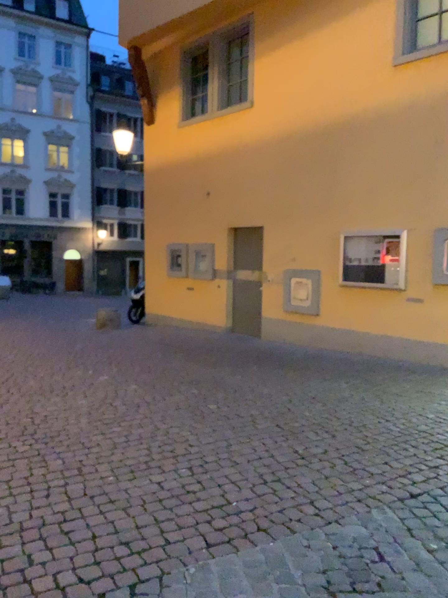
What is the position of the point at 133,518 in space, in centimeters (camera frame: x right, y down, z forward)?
(-48, 120, 264)

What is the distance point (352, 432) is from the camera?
159 inches

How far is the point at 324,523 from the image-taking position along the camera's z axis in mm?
2629

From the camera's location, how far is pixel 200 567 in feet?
7.34

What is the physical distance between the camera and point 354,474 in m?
3.24

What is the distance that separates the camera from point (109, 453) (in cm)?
351

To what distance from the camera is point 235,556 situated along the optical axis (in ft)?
7.64

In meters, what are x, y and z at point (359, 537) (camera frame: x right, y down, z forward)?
(0.68, 1.23, 2.50)

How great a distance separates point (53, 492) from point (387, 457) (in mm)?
2231

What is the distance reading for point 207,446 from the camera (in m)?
3.70

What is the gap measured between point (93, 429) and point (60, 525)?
1412mm

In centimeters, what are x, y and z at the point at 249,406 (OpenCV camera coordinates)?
(25, 108, 471)

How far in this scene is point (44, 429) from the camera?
393 cm

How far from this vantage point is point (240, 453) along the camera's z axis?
3.58m

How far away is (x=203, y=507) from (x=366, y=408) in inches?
93.0
